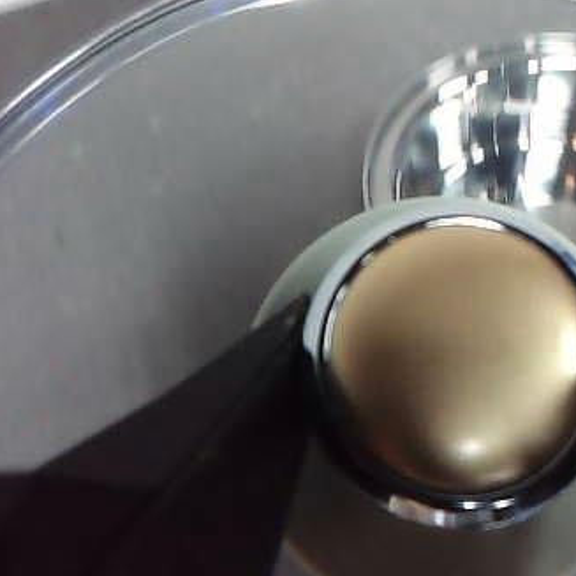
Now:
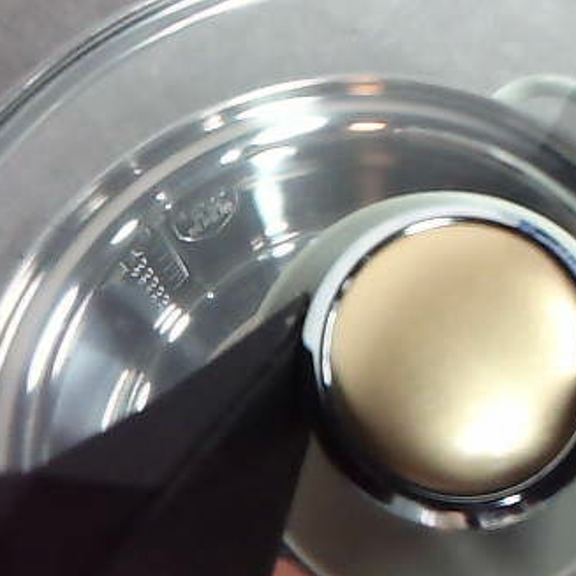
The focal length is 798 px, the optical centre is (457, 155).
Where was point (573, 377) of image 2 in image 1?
moved
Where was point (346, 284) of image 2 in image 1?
moved
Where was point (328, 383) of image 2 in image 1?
moved
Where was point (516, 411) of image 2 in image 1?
moved
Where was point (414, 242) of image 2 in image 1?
moved
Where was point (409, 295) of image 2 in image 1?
moved
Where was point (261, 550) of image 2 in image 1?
on the gripper
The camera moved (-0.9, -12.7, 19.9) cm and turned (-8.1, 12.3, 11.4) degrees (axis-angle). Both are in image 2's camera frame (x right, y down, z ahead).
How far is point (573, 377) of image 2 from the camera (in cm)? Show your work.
Match in image 1: it moved, so can't triangulate
Depth by eye ≈ 10.5 cm
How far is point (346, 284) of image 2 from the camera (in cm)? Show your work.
Match in image 1: it moved, so can't triangulate
Depth by eye ≈ 10.8 cm
